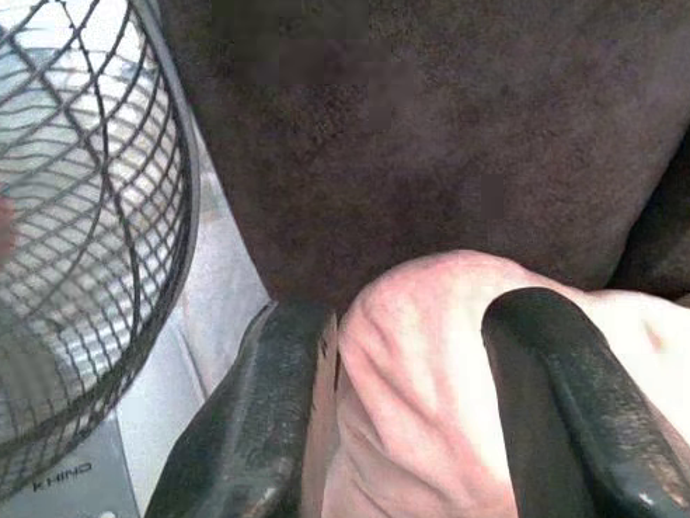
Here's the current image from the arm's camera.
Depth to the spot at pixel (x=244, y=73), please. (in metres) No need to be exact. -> It's about 0.18m away.
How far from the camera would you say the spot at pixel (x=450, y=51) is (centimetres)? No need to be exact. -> It's about 19cm away.
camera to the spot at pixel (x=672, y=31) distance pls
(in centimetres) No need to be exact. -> It's 21cm away.
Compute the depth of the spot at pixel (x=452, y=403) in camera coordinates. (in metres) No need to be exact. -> I'd say 0.23m.
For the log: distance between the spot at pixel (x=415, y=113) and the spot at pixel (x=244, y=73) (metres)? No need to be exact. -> Straight line: 0.06m.
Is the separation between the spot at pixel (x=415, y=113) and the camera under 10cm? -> no
